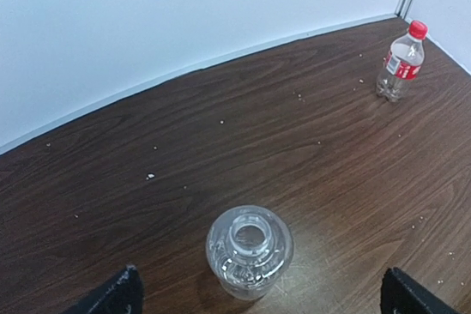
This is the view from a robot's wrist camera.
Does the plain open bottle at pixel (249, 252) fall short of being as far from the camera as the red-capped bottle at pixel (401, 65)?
Yes.

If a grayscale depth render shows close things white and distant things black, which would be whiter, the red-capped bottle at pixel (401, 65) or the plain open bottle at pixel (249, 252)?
The plain open bottle.

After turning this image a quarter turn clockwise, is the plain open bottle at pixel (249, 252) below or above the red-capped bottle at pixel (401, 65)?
Above.

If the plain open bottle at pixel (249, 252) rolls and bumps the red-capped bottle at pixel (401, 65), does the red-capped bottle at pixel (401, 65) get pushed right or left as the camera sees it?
Right.

